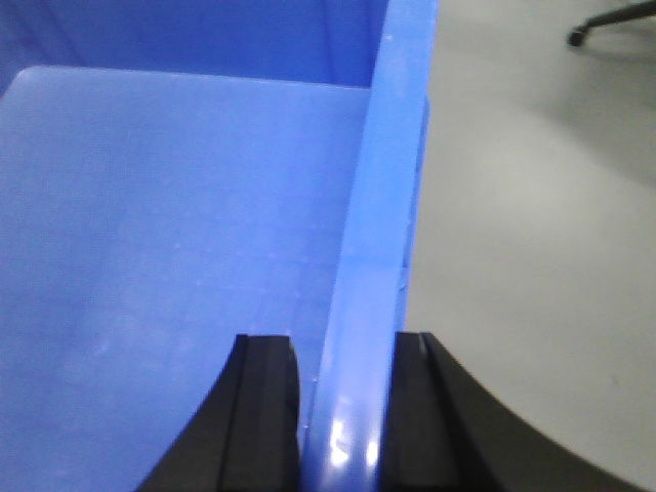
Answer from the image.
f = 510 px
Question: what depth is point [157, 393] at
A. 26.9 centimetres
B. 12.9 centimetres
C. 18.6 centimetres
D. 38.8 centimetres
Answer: A

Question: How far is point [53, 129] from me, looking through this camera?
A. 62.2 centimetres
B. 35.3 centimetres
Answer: B

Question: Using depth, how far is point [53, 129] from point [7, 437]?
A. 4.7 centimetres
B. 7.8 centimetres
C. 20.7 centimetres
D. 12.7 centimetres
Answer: C

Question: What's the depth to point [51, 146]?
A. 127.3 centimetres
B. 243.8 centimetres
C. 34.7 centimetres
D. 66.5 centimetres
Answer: C

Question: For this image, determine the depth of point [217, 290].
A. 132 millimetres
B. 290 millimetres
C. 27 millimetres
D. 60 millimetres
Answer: B

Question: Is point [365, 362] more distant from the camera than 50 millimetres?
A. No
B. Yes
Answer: B

